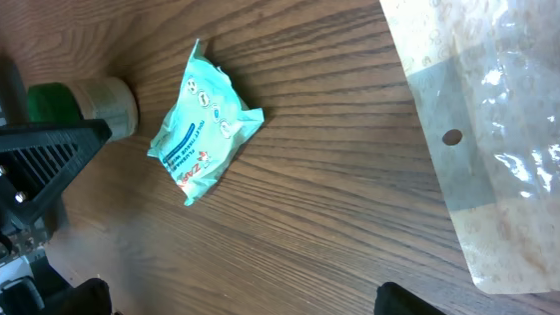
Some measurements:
[request] If I crop the image to keep only what lies left of the gripper, will the green-lidded jar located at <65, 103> still be in the crop?
[reply] yes
[request] On a mirror-reversed display of this view, which side of the wipes packet located at <211, 123> would the green-lidded jar show up on, right or left?
[reply] right
